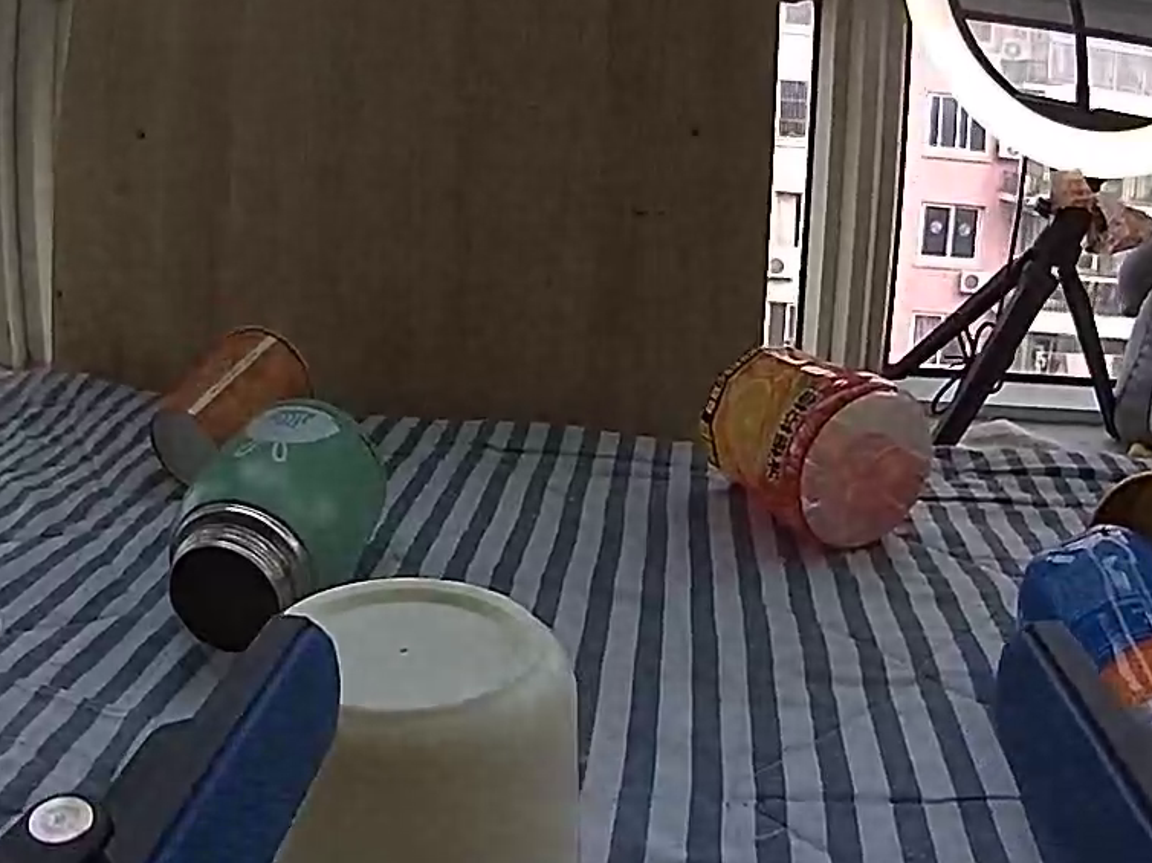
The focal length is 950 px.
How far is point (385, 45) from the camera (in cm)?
58.6
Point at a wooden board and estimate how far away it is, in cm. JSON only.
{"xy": [442, 113], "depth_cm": 58.9}
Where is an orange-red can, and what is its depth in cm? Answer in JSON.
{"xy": [831, 445], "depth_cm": 41.8}
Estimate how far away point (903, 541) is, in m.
0.449
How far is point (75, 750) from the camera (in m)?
0.247
